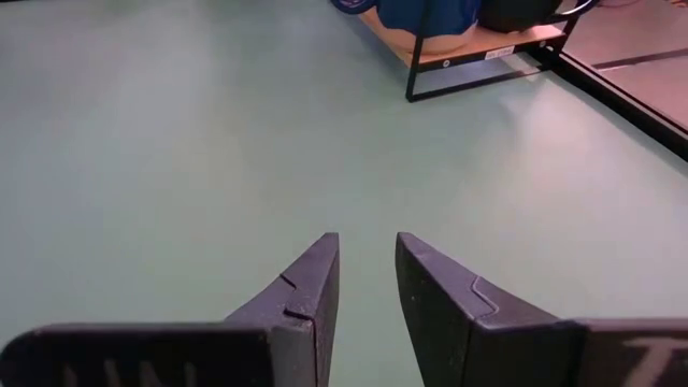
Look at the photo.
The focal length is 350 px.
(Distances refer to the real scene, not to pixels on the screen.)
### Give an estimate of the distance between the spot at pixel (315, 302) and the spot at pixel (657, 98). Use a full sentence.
The actual distance between the spot at pixel (315, 302) and the spot at pixel (657, 98) is close to 50.4 centimeters.

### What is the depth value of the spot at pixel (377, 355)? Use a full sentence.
Along the camera's viewing axis, the spot at pixel (377, 355) is 20.8 centimeters out.

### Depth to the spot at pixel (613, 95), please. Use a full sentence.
The range from the camera to the spot at pixel (613, 95) is 38.2 centimeters.

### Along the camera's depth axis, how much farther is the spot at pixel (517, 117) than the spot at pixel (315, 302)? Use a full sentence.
Relative to the camera, the spot at pixel (517, 117) is deeper than the spot at pixel (315, 302) by 30.0 centimeters.

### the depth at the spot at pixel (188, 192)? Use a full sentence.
The distance between the lens and the spot at pixel (188, 192) is 28.7 centimeters.

